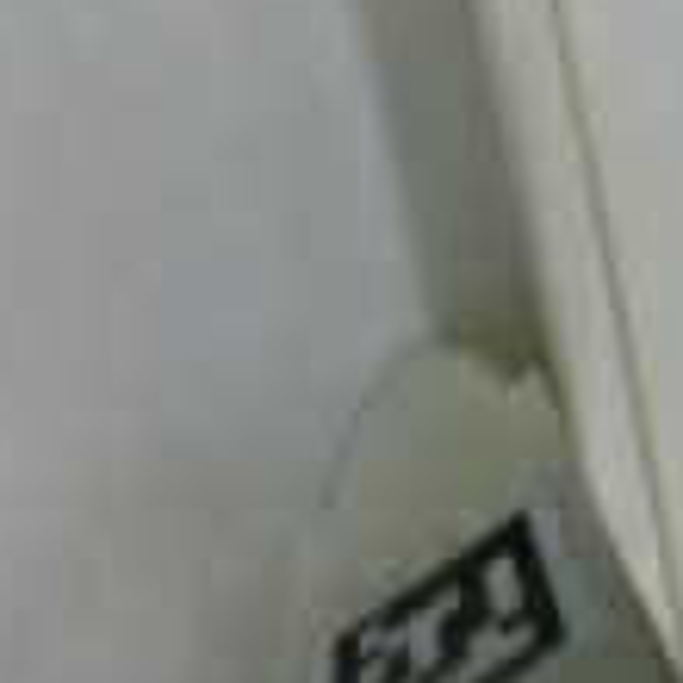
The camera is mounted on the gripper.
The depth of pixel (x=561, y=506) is 10.0cm.
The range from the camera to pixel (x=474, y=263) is 14.4cm.
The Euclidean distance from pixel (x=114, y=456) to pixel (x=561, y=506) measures 7.3cm.
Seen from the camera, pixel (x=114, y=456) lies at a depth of 14.8cm.
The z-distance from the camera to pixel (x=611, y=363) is 11.7cm.
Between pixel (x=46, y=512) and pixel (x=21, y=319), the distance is 1.6cm.
